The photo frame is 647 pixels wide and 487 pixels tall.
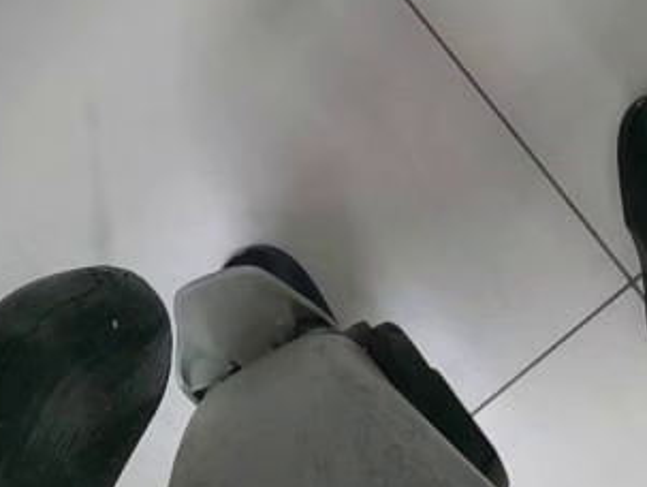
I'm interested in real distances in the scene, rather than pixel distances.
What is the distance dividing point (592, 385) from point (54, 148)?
0.43 metres

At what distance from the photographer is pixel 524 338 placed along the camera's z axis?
637 millimetres

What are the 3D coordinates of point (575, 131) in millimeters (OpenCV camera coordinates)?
(184, -82, 625)

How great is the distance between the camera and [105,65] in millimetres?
613

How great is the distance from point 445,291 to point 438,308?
0.045 ft

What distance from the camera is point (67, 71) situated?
0.61 m

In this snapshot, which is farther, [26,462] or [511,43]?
[511,43]

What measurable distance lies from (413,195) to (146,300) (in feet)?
1.76

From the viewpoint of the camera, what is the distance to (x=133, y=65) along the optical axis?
0.61 m

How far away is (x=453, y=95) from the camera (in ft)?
2.04

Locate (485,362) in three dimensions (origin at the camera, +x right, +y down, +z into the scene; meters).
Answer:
(0.121, 0.088, 0.641)

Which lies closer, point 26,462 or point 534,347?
point 26,462

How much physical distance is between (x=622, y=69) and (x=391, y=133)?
0.571ft

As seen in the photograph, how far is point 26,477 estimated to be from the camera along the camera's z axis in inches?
2.74

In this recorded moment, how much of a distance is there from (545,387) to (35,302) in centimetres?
60.4

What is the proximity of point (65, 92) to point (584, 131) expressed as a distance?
0.37 meters

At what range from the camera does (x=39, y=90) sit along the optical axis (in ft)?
2.02

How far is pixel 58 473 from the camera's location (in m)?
0.07

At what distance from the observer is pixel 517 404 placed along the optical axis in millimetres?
650

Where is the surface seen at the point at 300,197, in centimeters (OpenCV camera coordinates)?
(-1.6, -3.3, 62.7)
